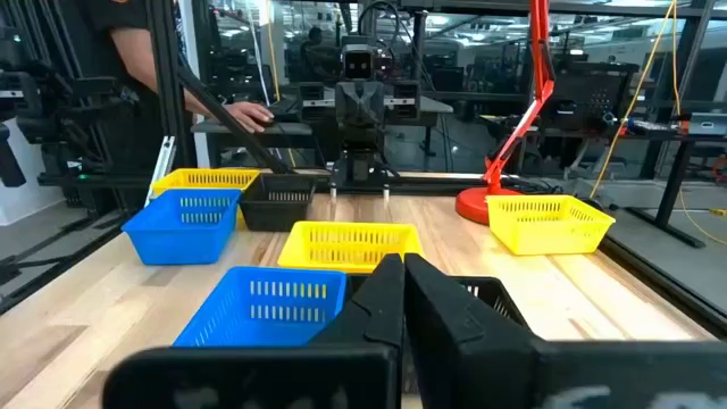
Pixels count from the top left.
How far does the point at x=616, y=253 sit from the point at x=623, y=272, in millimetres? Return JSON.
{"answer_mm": 40}
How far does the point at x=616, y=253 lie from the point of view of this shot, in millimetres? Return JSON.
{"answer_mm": 533}
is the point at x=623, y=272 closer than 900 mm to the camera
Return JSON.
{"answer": true}
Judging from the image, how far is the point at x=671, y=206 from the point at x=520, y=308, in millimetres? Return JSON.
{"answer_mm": 3555}
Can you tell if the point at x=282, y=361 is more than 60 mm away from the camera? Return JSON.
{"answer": false}
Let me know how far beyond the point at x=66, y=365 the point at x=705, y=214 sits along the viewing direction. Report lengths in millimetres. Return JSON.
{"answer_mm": 3077}
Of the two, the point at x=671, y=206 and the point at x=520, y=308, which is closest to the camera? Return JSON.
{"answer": "point at x=520, y=308"}
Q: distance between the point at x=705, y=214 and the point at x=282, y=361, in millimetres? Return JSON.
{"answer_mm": 4583}
